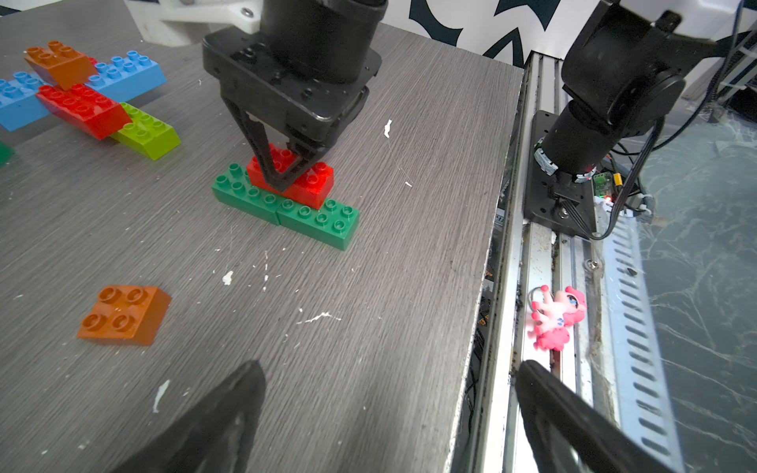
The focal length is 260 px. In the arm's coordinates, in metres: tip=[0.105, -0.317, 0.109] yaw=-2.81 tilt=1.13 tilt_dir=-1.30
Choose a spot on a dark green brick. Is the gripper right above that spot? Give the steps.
Dark green brick: at (235, 191)
Spot straight below the gripper: (367, 408)
Error right in the image ≈ -0.121 m
Error up in the image ≈ 0.145 m
Image right, in the arm's axes = (cos(yaw), sin(yaw)) = (cos(-2.81), sin(-2.81)) = (-0.946, -0.326)
Image up, in the arm's axes = (-sin(yaw), cos(yaw)) = (0.326, -0.946)
Move = error right × image right + error up × image up = -0.121 × (-0.946, -0.326) + 0.145 × (0.326, -0.946) = (0.162, -0.098) m
Goal = tip + move = (0.105, -0.317) + (0.162, -0.098) = (0.267, -0.415) m
Length of the move = √(0.162² + (-0.098)²) = 0.189 m
Lined up (within 0.02 m)? 0.189 ≥ 0.02, so no
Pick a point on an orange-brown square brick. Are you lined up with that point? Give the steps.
Orange-brown square brick: at (124, 319)
Spot straight below the gripper: (367, 408)
Error right in the image ≈ -0.156 m
Error up in the image ≈ 0.041 m
Image right, in the arm's axes = (cos(yaw), sin(yaw)) = (cos(-2.81), sin(-2.81)) = (-0.946, -0.326)
Image up, in the arm's axes = (-sin(yaw), cos(yaw)) = (0.326, -0.946)
Move = error right × image right + error up × image up = -0.156 × (-0.946, -0.326) + 0.041 × (0.326, -0.946) = (0.161, 0.012) m
Goal = tip + move = (0.105, -0.317) + (0.161, 0.012) = (0.266, -0.305) m
Length of the move = √(0.161² + 0.012²) = 0.161 m
Lined up (within 0.02 m)? 0.161 ≥ 0.02, so no
